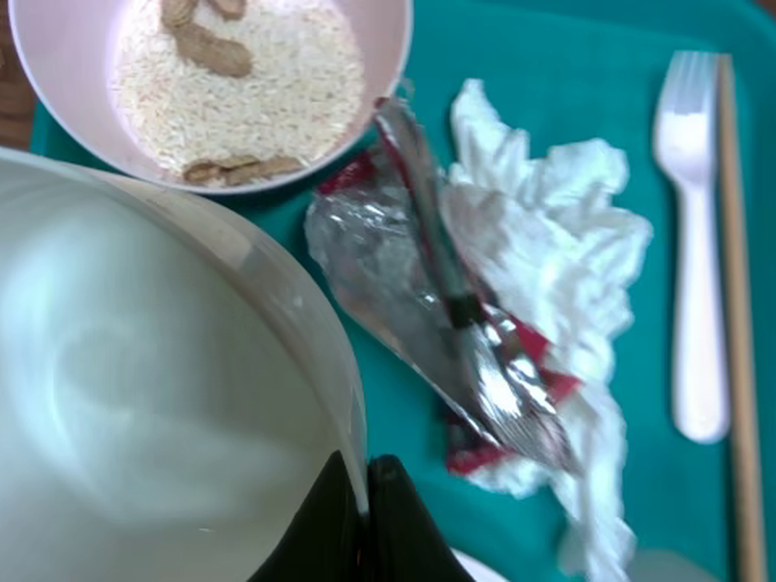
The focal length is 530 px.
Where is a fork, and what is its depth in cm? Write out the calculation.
Location: (684, 118)
Edges: (683, 52), (697, 441)
Span in the image = √((697 - 683)² + (441 - 52)²) = 389 px
Real span ≈ 16.7 cm
Distance = focal length × real span / span in the image = 530 × 16.7 / 389 = 22.8 cm
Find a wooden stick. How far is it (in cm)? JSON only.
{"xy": [736, 244], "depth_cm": 22.0}
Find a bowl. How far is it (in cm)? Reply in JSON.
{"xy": [63, 31], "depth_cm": 17.0}
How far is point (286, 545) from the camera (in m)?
0.062
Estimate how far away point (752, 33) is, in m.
0.222
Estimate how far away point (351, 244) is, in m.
0.185
